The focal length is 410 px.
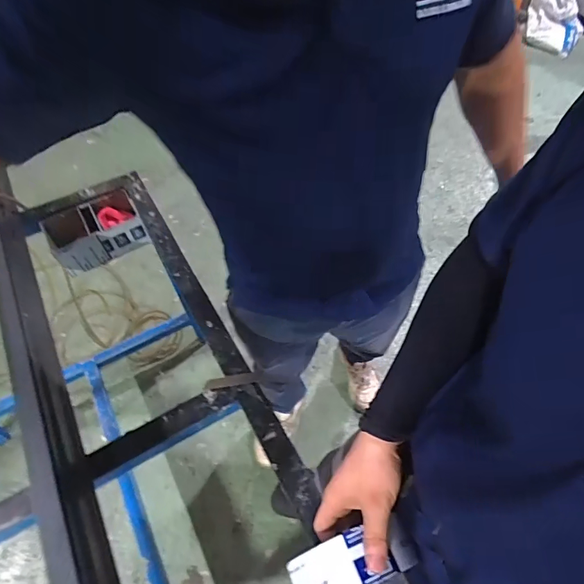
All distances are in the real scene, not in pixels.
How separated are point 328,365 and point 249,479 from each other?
1.637 feet

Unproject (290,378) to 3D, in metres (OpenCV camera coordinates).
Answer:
(-0.003, 0.210, 0.999)

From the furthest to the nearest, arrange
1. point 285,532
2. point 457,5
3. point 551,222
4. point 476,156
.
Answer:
point 476,156 > point 285,532 > point 457,5 > point 551,222

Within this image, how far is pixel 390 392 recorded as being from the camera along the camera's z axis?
466 millimetres

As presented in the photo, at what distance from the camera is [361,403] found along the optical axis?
57.64 inches

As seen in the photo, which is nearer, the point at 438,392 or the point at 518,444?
the point at 518,444

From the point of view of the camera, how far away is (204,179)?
0.542 meters

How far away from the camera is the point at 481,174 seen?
7.335 feet

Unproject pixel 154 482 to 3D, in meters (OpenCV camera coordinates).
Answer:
(-0.460, 0.636, 1.369)

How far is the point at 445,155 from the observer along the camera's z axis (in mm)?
2462

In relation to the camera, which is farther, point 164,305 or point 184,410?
point 164,305

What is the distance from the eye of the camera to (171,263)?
0.830m

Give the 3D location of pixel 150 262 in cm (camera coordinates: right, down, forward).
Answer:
(-63.4, -13.2, 184.1)

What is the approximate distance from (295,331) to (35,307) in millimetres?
475

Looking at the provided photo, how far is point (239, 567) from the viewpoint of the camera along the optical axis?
1.219 m

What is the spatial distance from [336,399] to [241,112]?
1.257m

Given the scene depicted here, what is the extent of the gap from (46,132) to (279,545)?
4.184 feet

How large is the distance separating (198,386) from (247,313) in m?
0.941

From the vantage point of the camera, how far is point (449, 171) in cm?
234.5

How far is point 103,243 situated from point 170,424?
50.6cm

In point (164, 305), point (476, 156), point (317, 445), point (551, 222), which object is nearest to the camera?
point (551, 222)

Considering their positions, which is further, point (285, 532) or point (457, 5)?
point (285, 532)

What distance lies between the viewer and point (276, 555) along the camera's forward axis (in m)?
1.242
